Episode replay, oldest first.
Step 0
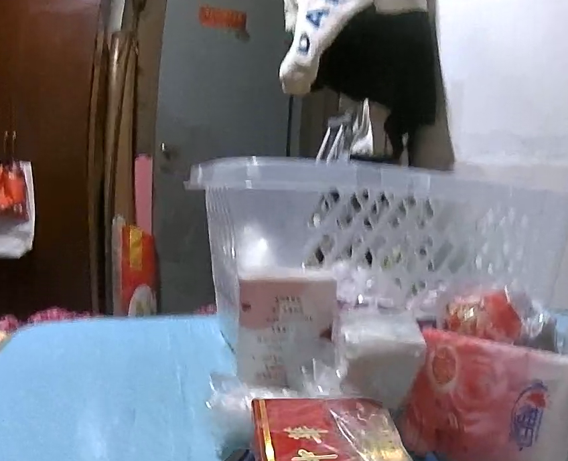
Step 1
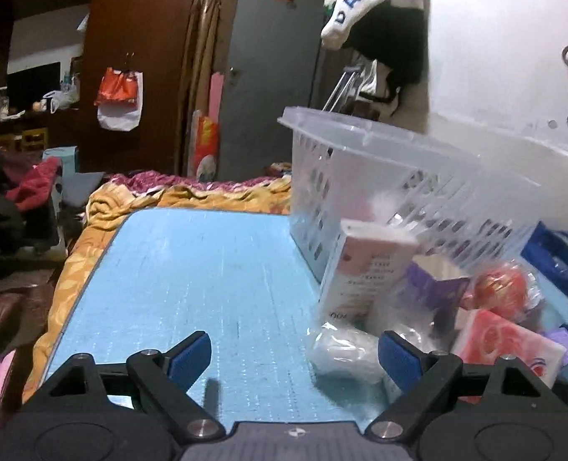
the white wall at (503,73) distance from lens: 76.2 cm
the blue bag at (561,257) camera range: 57.9 cm
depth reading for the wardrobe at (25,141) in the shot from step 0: 212.9 cm
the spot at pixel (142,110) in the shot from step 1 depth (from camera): 195.5 cm
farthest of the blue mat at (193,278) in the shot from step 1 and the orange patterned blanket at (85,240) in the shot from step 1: the orange patterned blanket
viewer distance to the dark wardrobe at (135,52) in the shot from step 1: 175.7 cm
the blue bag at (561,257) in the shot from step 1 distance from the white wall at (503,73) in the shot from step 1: 63.4 cm
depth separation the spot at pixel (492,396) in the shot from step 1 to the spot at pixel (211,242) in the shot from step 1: 23.1 cm
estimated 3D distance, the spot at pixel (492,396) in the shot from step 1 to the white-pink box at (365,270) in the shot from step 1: 12.9 cm
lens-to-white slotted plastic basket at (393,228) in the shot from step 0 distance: 28.7 cm
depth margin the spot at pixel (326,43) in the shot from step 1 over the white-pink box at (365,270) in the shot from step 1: 88.5 cm
